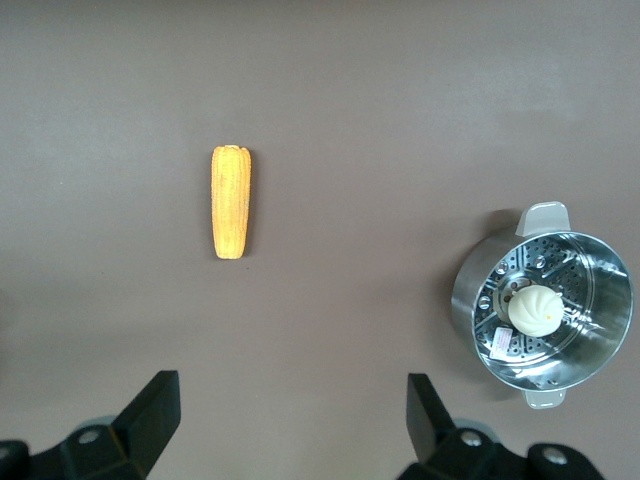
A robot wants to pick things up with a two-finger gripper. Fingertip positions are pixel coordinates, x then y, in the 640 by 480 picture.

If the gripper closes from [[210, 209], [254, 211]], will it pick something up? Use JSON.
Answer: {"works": true}

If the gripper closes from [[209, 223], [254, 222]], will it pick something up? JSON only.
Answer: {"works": true}

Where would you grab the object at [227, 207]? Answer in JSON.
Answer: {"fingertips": [[208, 201], [257, 203]]}

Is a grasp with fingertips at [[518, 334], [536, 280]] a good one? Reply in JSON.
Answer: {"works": true}

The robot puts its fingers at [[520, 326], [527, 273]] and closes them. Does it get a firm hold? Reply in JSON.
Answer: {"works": false, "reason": "finger_hits_object"}

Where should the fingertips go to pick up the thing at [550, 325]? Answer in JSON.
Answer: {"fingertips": [[516, 332], [548, 284]]}

